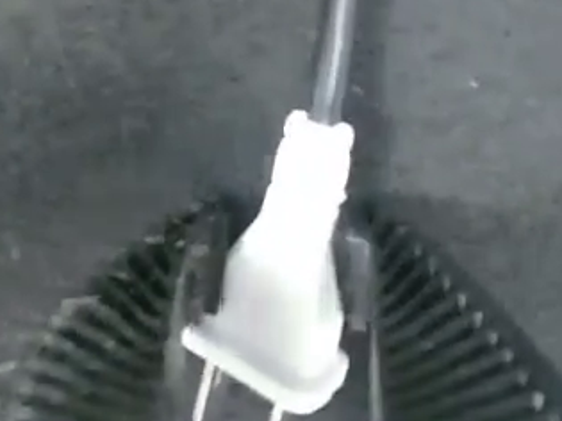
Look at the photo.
Could you figure out which of the spot at pixel (530, 400) and the spot at pixel (405, 259) is farther away?
The spot at pixel (405, 259)

Work out how far the spot at pixel (15, 163) is from the camera's viewpoint.
12.0 centimeters

Can you see whether the spot at pixel (470, 375) or the spot at pixel (322, 304) is farther from the camera?
The spot at pixel (322, 304)

At what distance from the camera does the spot at pixel (243, 6) appear?
10.7 centimeters

